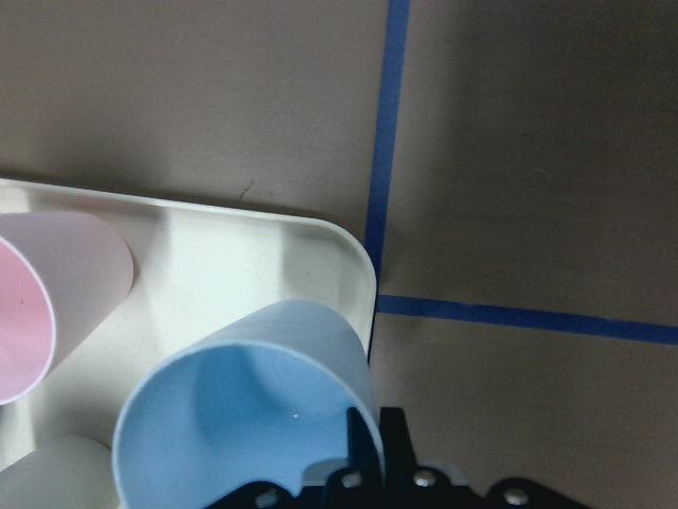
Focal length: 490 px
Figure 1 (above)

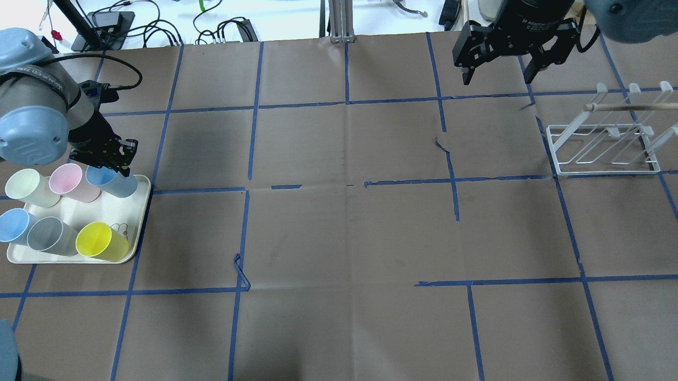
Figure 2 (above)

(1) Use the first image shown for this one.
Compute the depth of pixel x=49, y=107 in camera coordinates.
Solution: About 25.1 cm from the camera.
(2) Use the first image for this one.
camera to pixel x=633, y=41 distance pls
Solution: That's 22.4 cm.
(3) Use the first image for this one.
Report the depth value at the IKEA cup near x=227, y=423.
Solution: About 19.3 cm from the camera.
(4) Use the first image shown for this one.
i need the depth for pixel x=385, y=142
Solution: It's roughly 24.2 cm from the lens.
